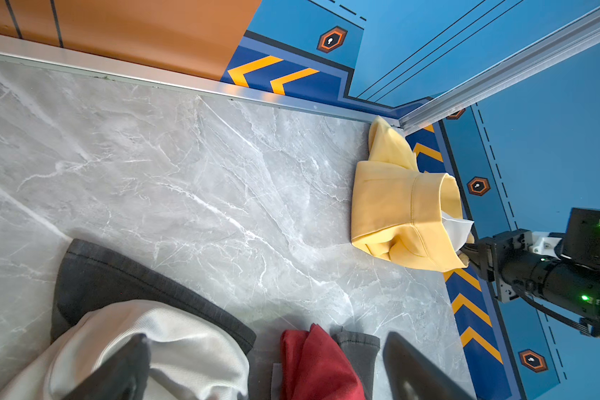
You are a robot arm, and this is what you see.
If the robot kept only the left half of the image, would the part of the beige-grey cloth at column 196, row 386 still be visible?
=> yes
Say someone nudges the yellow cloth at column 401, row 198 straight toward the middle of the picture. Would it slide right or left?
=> left
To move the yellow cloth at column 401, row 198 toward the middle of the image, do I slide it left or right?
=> left
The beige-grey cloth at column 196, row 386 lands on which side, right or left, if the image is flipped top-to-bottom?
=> left
